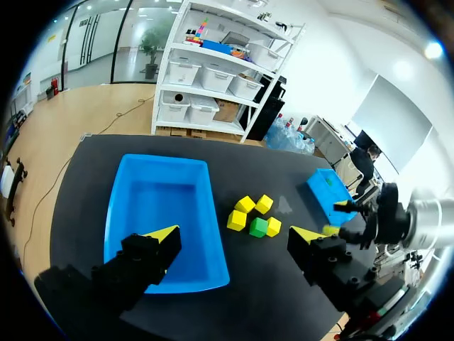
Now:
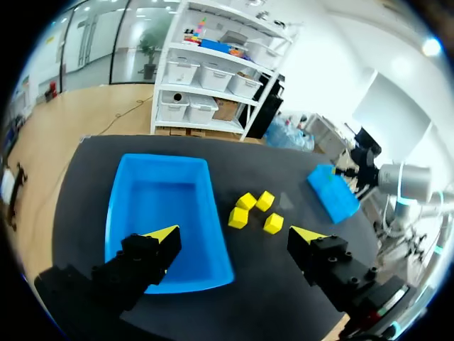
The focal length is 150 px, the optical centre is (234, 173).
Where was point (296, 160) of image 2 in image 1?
[295, 163]
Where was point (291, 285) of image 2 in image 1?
[288, 287]
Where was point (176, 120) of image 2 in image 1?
[177, 120]
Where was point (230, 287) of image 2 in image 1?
[228, 288]
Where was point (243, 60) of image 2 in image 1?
[244, 62]
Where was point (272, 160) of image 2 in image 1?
[272, 163]
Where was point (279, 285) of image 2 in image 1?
[277, 288]
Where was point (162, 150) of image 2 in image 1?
[162, 151]
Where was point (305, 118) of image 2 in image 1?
[306, 121]
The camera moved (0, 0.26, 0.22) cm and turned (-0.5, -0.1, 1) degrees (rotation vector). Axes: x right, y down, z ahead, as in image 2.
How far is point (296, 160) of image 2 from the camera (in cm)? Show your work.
Match in image 1: (295, 163)
Lens distortion: too large to triangulate
Depth by eye ≈ 60.4 cm
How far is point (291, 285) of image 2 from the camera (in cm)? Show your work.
Match in image 1: (288, 287)
Lens distortion: too large to triangulate
Depth by eye ≈ 24.1 cm
